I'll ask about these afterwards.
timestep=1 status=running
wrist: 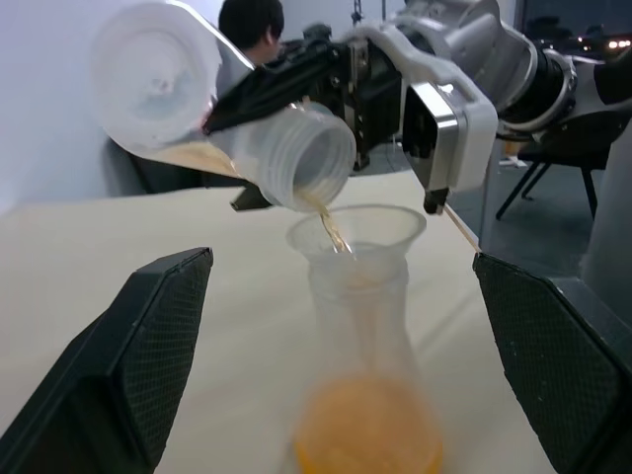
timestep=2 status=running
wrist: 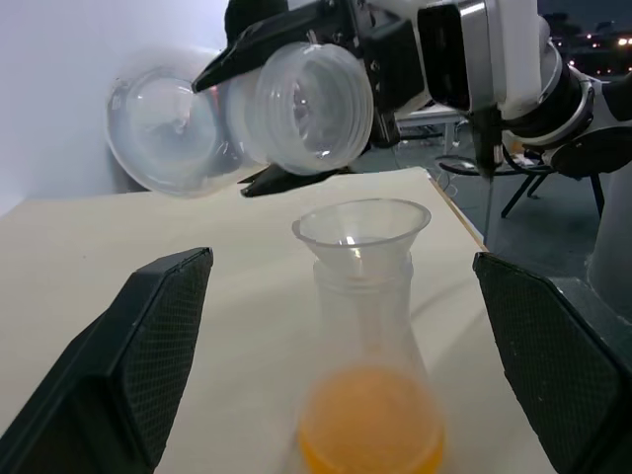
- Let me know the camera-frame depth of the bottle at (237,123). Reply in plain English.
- I'd say 16.5 centimetres.
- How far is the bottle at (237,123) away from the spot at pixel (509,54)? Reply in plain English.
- Best guess: 11.2 centimetres.
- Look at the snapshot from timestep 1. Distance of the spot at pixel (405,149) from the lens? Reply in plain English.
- 17.6 centimetres or so.
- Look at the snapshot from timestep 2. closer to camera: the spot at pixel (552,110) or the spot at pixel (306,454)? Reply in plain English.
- Should be the spot at pixel (306,454).
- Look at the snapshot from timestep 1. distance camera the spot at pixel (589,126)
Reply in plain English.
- 30.4 centimetres, roughly.
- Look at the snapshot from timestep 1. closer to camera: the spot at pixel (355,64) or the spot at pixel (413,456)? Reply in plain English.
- The spot at pixel (355,64) is closer.
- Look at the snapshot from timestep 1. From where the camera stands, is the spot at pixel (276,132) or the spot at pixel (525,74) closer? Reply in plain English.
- The spot at pixel (276,132).
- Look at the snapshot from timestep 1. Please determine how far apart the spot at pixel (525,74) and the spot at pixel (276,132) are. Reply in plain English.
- It comes to 19.7 centimetres.
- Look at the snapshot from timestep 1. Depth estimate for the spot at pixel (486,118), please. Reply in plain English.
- About 13.6 centimetres from the camera.
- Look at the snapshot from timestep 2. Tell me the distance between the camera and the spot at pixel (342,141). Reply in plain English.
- It's about 16.1 centimetres away.
